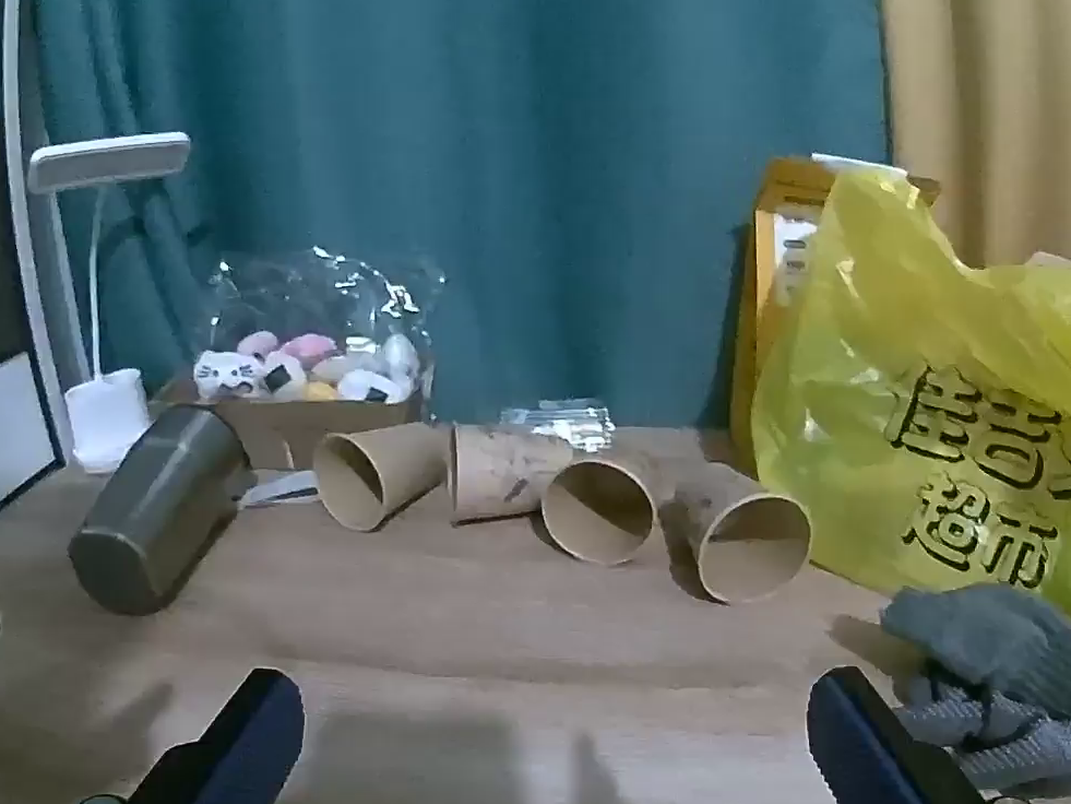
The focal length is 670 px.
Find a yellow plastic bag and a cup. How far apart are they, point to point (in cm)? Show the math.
Yellow plastic bag: pixel (961, 426), depth ≈ 36.6 cm
Cup: pixel (749, 540), depth ≈ 41.6 cm
Difference in the image plane ≈ 14.9 cm
Depth difference = 41.6 - 36.6 = 5.0 cm
Total distance = sqrt(difference in the image plane^2 + depth difference^2) = sqrt(14.9^2 + 5.0^2) = 15.7 cm
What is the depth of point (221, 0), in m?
0.447
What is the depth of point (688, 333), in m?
0.587
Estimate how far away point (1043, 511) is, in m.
0.318
